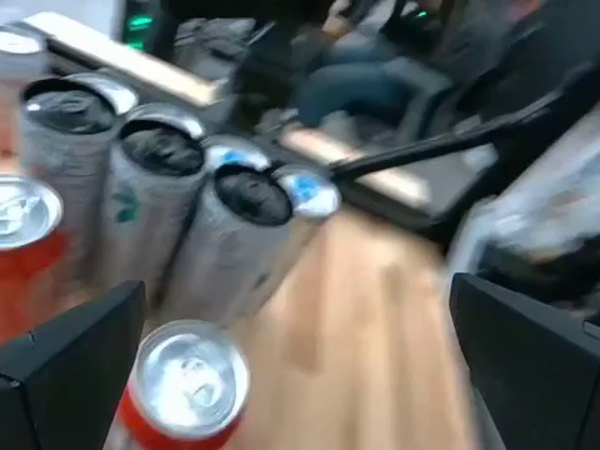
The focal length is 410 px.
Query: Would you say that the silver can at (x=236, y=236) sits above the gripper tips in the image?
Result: Yes
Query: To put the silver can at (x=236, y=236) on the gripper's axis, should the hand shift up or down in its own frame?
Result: down
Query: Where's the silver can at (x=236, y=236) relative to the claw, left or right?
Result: left
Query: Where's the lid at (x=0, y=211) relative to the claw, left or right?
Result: left
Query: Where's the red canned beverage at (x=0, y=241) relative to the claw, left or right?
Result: left
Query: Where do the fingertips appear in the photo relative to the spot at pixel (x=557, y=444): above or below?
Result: Above
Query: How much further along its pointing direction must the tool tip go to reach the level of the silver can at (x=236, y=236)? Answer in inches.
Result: 4.6
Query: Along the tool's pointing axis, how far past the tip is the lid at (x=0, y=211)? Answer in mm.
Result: 102
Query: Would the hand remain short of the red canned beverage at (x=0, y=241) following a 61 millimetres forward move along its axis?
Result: Yes
